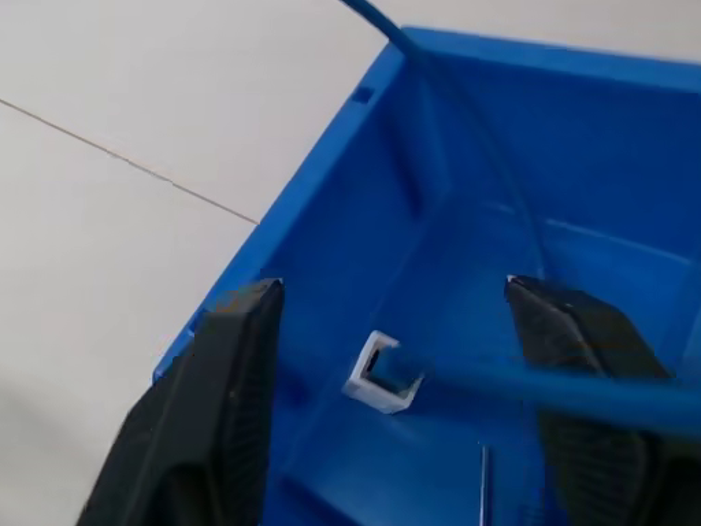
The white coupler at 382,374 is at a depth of 212 millimetres.
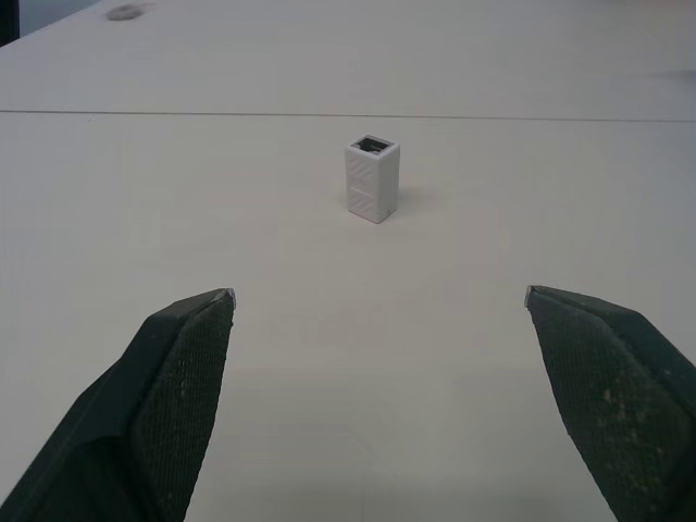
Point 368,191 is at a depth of 212 millimetres.
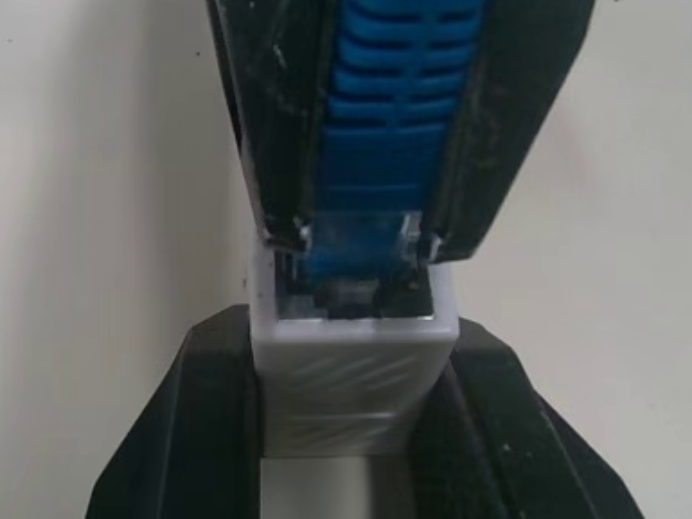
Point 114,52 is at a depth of 135 millimetres.
